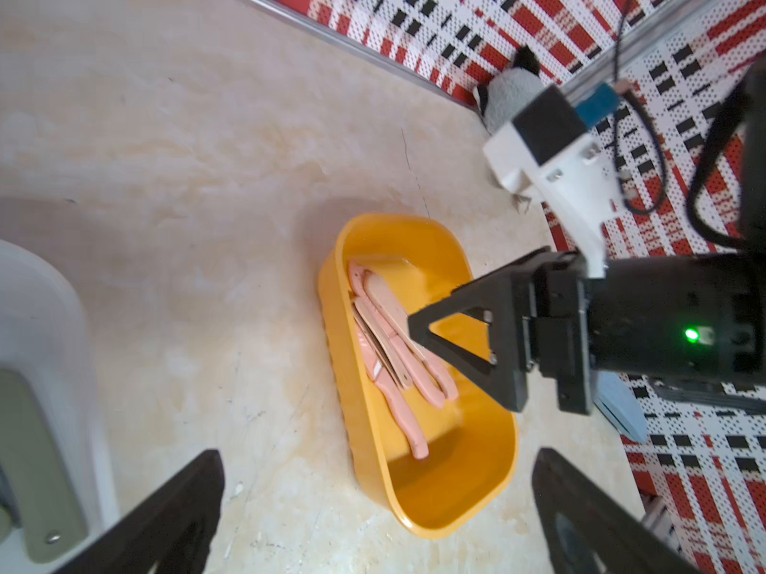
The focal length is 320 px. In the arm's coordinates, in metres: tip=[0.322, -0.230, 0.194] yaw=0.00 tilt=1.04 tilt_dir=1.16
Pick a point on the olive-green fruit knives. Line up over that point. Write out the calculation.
Olive-green fruit knives: at (21, 447)
Spot straight below the gripper: (233, 453)
Offset right in the image ≈ -0.109 m
Offset up in the image ≈ 0.004 m
Image right, in the arm's axes = (cos(yaw), sin(yaw)) = (cos(0.00), sin(0.00)) = (1.000, 0.000)
Image up, in the arm's axes = (-sin(yaw), cos(yaw)) = (0.000, 1.000)
Move = offset right × image right + offset up × image up = -0.109 × (1.000, 0.000) + 0.004 × (0.000, 1.000) = (-0.109, 0.004) m
Goal = tip + move = (0.322, -0.230) + (-0.109, 0.004) = (0.213, -0.226) m
Distance to move = √((-0.109)² + 0.004²) = 0.109 m
Lined up to begin with (within 0.02 m)? 0.109 ≥ 0.02, so no
